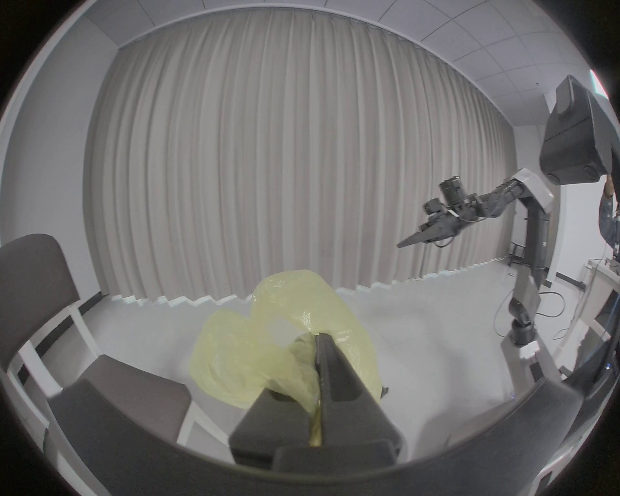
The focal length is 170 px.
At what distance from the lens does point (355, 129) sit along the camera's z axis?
1098 millimetres

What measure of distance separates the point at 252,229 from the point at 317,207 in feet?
1.688

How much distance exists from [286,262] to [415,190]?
129.1 cm

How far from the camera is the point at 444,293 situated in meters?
1.333

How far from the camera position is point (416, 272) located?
160.7 centimetres

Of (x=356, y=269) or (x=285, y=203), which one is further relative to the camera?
(x=356, y=269)

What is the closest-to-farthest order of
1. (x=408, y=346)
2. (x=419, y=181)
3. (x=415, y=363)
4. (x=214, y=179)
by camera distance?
(x=415, y=363)
(x=408, y=346)
(x=214, y=179)
(x=419, y=181)

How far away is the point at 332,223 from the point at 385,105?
113.2 cm

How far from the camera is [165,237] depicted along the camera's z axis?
1079 millimetres

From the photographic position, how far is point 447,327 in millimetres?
915

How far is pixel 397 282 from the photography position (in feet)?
5.338

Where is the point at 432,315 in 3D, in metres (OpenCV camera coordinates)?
(0.940, 0.519, 1.059)

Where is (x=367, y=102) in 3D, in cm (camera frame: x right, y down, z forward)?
(46.0, -118.0, 104.0)

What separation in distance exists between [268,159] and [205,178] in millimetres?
480

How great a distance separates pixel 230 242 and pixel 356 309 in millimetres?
1097

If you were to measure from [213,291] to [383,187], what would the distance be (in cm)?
164.1

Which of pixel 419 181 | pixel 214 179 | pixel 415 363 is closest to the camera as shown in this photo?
pixel 415 363

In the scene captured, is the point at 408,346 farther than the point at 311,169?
No

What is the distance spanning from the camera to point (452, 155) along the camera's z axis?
49.44 inches

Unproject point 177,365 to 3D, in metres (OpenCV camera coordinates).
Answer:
(-0.732, 0.643, 0.647)

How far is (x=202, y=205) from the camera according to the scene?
1.057 meters

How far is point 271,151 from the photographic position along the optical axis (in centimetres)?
107.7

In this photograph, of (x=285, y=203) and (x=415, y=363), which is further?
(x=285, y=203)
